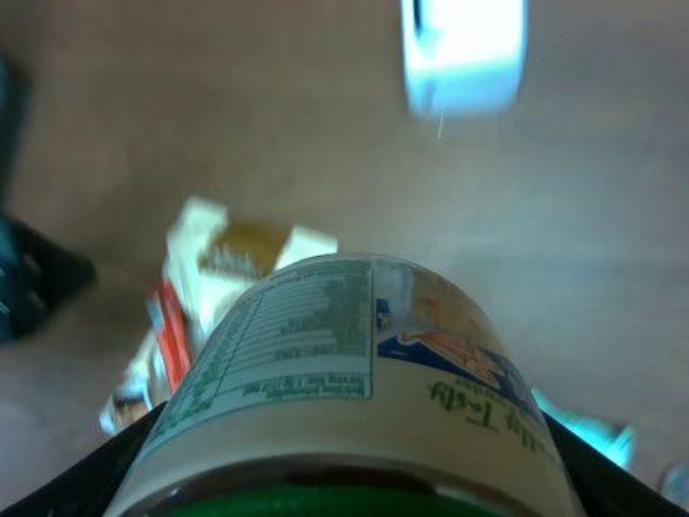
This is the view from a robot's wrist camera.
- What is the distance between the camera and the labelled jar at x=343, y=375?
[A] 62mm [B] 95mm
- A
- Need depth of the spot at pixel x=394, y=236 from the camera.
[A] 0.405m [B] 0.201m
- A
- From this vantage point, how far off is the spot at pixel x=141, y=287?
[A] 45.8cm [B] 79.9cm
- A
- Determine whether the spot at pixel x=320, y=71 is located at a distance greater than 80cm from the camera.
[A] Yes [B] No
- B
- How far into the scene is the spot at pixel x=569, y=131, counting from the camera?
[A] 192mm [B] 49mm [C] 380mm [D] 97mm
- C
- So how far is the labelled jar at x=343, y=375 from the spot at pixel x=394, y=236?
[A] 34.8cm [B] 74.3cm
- A
